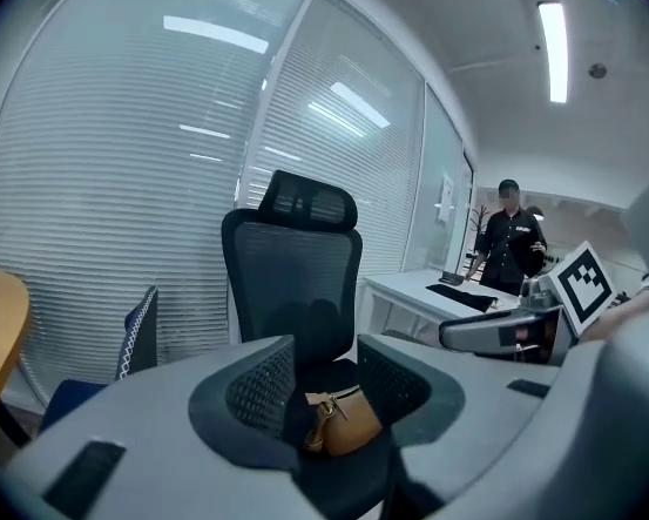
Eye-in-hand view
Depth to the surface at x=342, y=163, please. (in m) Return JSON.
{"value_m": 0.734}
Depth to the surface at x=453, y=133, please. (in m) Return JSON.
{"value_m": 1.456}
Depth to the surface at x=372, y=153, please. (in m) Return JSON.
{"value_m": 0.824}
Depth to the surface at x=366, y=159, please. (in m) Return JSON.
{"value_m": 0.808}
Depth to the surface at x=205, y=116, please. (in m) Return JSON.
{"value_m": 0.401}
Depth to the surface at x=259, y=304, please. (in m) Return JSON.
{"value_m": 0.494}
At what distance from the camera does the surface at x=450, y=249 appear in m? Return JSON.
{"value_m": 1.920}
